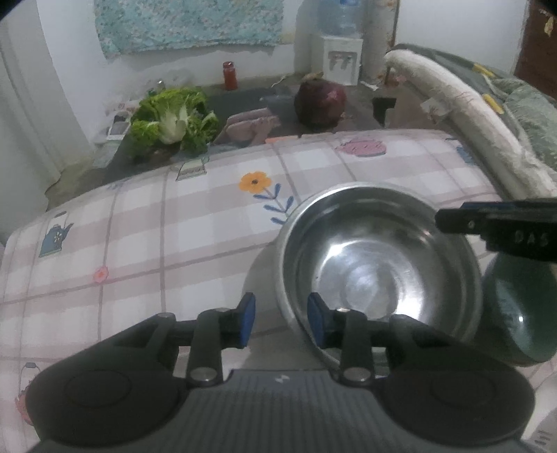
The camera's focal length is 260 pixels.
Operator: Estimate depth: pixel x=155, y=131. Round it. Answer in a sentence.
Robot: The depth is 38 cm.
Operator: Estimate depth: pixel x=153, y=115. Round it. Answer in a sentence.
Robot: The depth is 39 cm.
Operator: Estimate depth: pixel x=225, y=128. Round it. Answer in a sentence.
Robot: The depth is 47 cm.
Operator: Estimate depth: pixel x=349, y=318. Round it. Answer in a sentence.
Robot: The depth is 9 cm.
